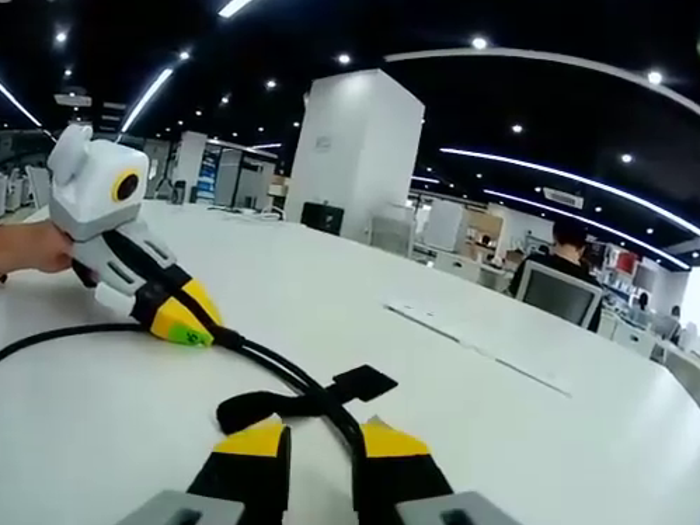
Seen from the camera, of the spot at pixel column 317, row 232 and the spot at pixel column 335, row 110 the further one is the spot at pixel column 335, row 110.
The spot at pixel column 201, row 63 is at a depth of 3.07 m.
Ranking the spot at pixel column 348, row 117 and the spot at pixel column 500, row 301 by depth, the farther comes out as the spot at pixel column 348, row 117.
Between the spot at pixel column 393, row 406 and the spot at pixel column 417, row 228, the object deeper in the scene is the spot at pixel column 417, row 228.
